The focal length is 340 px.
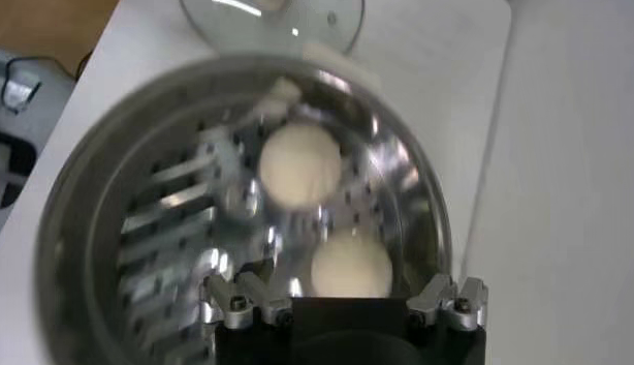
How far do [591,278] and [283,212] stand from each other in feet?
1.12

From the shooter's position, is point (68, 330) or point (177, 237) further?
point (177, 237)

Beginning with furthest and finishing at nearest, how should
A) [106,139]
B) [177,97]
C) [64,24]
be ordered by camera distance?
[64,24] > [177,97] > [106,139]

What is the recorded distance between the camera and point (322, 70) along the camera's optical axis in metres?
0.29

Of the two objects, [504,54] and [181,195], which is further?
[504,54]

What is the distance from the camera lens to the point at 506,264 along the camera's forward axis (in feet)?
1.53

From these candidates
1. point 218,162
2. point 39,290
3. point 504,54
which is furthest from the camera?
point 504,54

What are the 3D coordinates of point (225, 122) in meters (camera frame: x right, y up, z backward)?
(-0.086, 0.057, -0.321)

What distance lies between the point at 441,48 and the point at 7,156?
3.157 ft

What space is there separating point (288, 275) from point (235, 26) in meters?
0.36

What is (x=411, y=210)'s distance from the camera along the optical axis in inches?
11.89

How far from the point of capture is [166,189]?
299mm

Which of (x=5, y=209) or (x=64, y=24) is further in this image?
(x=64, y=24)

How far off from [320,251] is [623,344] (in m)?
0.30

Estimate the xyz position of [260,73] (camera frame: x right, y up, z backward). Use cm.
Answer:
(-4.8, 9.2, -28.8)

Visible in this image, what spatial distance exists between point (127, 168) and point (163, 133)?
0.04 meters

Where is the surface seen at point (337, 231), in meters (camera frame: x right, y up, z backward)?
(0.019, -0.047, -0.324)

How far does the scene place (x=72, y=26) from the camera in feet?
3.68

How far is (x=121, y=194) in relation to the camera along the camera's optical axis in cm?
28.6

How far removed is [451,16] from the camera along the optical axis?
0.60m

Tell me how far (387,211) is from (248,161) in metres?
0.14

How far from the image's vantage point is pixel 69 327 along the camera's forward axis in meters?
0.22

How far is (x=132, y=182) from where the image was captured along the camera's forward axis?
29.1cm
